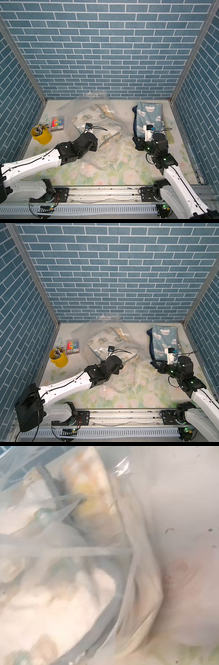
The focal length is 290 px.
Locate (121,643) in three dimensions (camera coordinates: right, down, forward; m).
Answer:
(0.011, 0.075, 0.260)

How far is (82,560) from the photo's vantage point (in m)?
0.27

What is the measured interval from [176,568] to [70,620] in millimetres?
123

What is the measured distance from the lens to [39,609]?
0.26 metres

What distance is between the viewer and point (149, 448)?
0.45m

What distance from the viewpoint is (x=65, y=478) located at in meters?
0.43

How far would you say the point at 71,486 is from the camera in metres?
0.41

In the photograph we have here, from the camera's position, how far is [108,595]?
249 mm

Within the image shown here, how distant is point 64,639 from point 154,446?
296mm

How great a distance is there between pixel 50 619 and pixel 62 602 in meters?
0.02

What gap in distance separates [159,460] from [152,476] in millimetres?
24

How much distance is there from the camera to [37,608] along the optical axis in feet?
0.86

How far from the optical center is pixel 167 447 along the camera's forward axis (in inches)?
16.77

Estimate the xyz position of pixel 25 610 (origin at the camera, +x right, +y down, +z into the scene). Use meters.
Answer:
(-0.080, 0.049, 0.263)

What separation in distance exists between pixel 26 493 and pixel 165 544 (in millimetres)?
203

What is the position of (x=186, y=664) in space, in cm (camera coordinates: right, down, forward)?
(6.5, 8.8, 24.9)

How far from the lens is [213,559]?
0.29m
